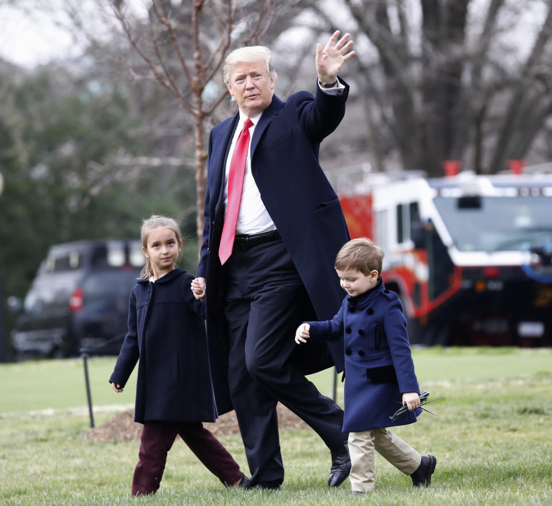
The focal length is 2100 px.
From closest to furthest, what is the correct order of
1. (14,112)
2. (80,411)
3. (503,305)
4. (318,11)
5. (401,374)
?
(401,374)
(80,411)
(503,305)
(318,11)
(14,112)

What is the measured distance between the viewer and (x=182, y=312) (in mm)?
10586

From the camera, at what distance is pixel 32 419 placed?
1828 centimetres

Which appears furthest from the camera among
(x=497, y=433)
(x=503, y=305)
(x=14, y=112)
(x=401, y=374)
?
(x=14, y=112)

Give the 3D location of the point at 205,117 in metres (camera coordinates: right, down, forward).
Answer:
(-0.53, -1.02, 15.86)

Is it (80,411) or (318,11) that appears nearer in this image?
(80,411)

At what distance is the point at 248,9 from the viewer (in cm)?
1972

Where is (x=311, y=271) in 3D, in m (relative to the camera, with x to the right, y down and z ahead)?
(0.17, 0.09, 9.86)

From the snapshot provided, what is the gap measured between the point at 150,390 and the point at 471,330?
25.8 m

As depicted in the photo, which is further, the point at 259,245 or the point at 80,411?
the point at 80,411

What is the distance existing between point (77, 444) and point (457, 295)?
60.9 ft

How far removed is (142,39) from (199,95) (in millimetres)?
3364

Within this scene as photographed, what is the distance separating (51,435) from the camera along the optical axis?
1609 centimetres

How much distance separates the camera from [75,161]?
55031 mm

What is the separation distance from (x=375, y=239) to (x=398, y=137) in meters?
5.03

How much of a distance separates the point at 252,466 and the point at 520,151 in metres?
35.2

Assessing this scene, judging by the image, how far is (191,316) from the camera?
10.7 meters

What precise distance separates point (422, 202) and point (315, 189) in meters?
25.4

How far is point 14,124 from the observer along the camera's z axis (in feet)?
155

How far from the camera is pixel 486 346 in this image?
1363 inches

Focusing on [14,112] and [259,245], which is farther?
[14,112]

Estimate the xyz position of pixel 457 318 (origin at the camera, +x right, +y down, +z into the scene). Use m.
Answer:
(2.97, 1.07, 34.31)

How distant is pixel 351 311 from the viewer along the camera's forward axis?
9.46 meters
